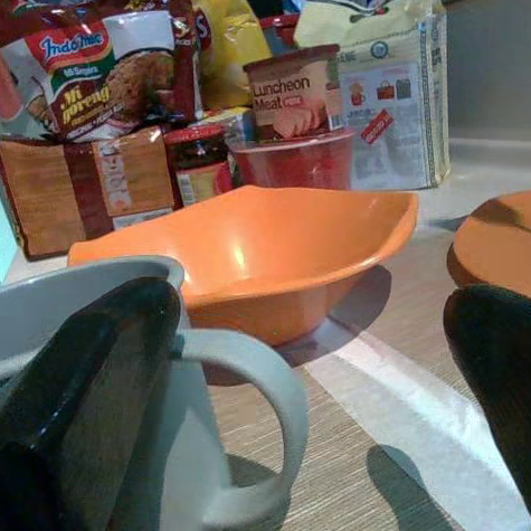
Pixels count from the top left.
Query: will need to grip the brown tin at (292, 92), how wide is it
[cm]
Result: Just about 8.6 cm.
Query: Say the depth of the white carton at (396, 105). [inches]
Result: Close to 19.0 in.
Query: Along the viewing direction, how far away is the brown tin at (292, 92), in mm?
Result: Around 418 mm.
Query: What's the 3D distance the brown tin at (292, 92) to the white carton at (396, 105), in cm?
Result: Straight line: 12.9 cm.
